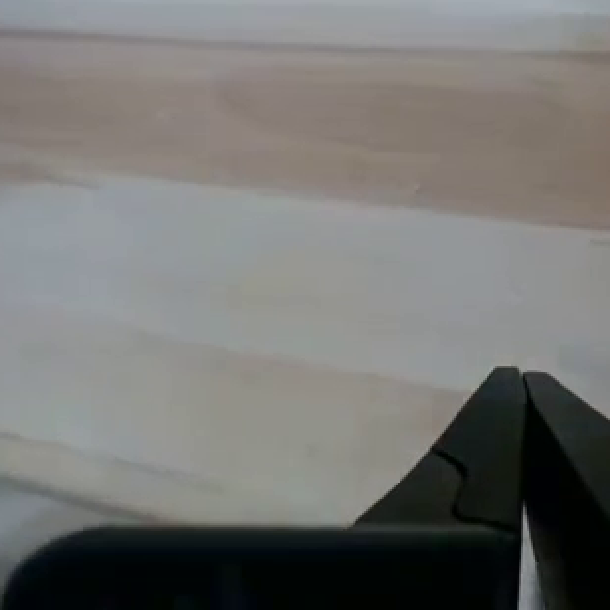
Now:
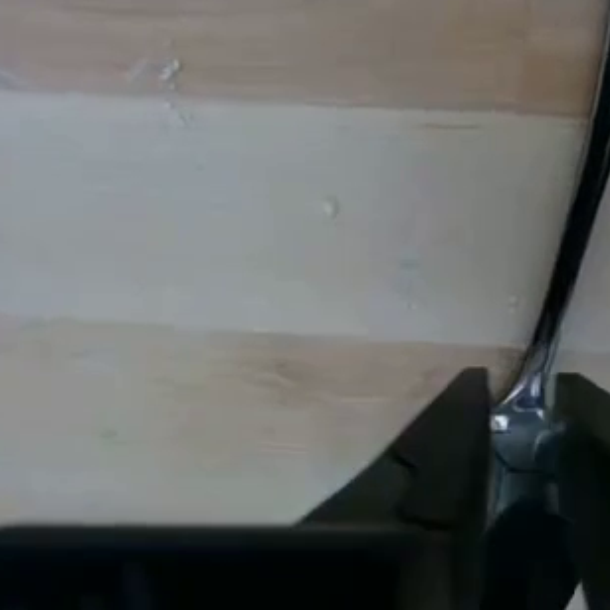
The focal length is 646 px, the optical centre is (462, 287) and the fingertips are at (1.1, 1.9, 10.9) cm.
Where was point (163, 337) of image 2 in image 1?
[369, 383]
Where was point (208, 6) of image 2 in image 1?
[440, 145]
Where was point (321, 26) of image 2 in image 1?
[522, 163]
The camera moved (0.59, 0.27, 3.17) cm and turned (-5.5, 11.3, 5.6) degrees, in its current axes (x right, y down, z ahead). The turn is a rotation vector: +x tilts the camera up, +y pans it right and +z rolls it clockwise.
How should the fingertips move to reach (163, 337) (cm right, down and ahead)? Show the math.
Match in image 1: (369, 383)
Lens distortion: small
With the camera's turn undone = (369, 383) rotated by (5.5, -11.3, -5.6) degrees = (243, 339)
Shift in x = 243 - 163 = 80 px
Pixels from centre = 243 - 462 = -219 px
Depth = (focal length * move right - pixels from centre * move ahead) / shift = (646 * 0.59 - (-219) * 3.17) / 80 = (381.14 - (-694.23)) / 80 = 1075.37 / 80 = 13.4 cm
Right of the camera = (x - centre x) * depth / focal length = (163 - 462) * 13.4 / 646 = -6.2 cm
Down from the camera = (y - centre y) * depth / focal length = (337 - 287) * 13.4 / 646 = 1.0 cm
From the fingertips = (right, down, depth) - fingertips = (-6.2, 1.0, 13.4) - (1.1, 1.9, 10.9) = (-7.3, -0.9, 2.5) cm
Is that point where the fingertips would close? no
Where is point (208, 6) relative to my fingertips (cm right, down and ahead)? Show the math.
Match in image 1: (440, 145)
Lens distortion: small
With the camera's turn undone = (440, 145) rotated by (5.5, -11.3, -5.6) degrees = (290, 83)
Shift in x = 290 - 208 = 82 px
Pixels from centre = 290 - 462 = -172 px
Depth = (focal length * move right - pixels from centre * move ahead) / shift = (646 * 0.59 - (-172) * 3.17) / 82 = (381.14 - (-545.24)) / 82 = 926.38 / 82 = 11.3 cm
Right of the camera = (x - centre x) * depth / focal length = (208 - 462) * 11.3 / 646 = -4.4 cm
Down from the camera = (y - centre y) * depth / focal length = (6 - 287) * 11.3 / 646 = -4.9 cm
From the fingertips = (right, down, depth) - fingertips = (-4.4, -4.9, 11.3) - (1.1, 1.9, 10.9) = (-5.5, -6.8, 0.4) cm
Is that point where the fingertips would close? no
